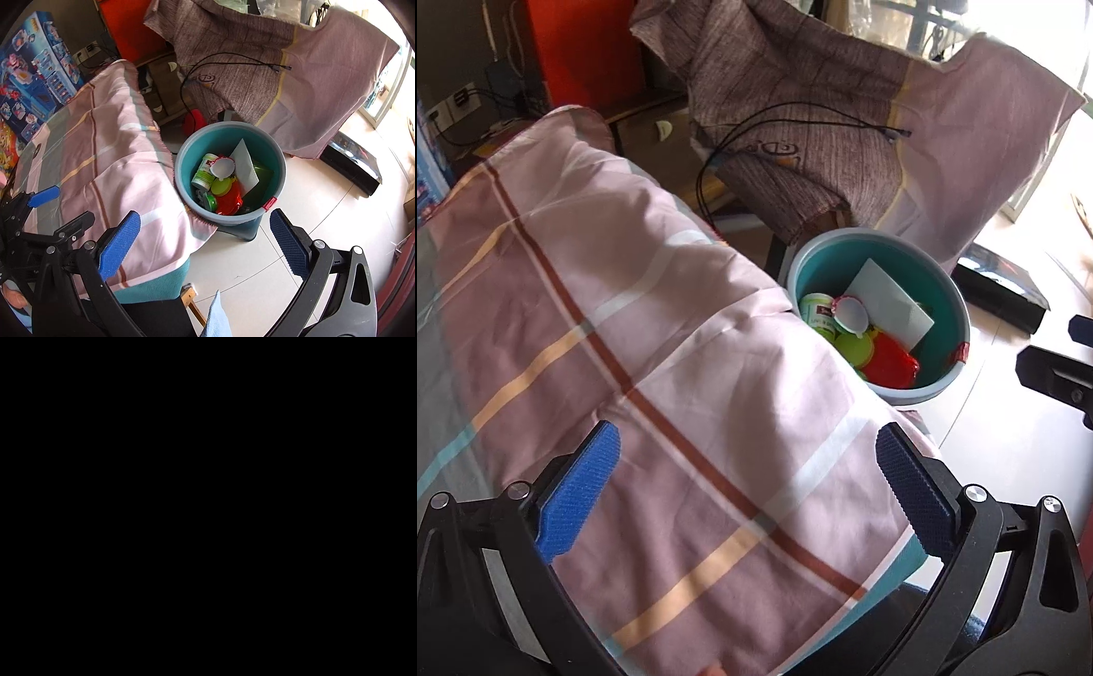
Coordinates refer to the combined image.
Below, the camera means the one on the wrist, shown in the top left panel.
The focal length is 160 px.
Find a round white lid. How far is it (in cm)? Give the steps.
Location: (223, 167)
Opposite edges: (215, 160), (230, 175)
Apparent span = sqrt((230 - 215)^2 + (175 - 160)^2) = 21 px
Physical span: about 5.2 cm
Distance = focal length * physical span / apparent span = 160 * 5.2 / 21 = 39.6 cm
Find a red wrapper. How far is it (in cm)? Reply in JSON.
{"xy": [230, 201], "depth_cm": 33.9}
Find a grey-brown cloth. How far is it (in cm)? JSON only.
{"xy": [235, 40], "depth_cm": 44.9}
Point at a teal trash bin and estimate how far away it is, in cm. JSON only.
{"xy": [181, 166], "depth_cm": 34.9}
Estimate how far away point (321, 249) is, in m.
0.058
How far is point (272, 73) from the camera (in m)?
0.383
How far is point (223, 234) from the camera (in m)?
0.656
